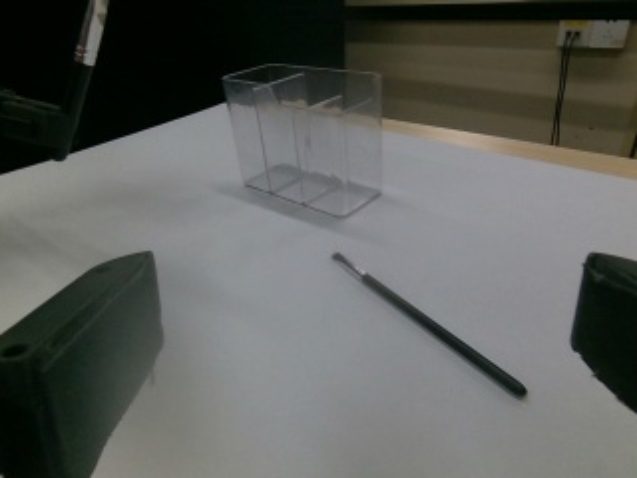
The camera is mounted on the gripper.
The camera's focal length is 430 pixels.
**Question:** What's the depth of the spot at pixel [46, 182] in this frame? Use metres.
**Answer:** Approximately 0.480 m

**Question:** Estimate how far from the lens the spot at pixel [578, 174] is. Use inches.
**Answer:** Approximately 14.6 in

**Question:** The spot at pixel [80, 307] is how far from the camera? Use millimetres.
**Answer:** Approximately 67 mm

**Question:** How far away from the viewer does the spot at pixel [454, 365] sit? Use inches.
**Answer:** Approximately 8.3 in

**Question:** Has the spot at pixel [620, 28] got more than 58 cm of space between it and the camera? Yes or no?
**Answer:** Yes

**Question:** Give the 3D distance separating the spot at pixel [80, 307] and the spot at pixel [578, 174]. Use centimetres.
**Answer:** Approximately 40.8 cm

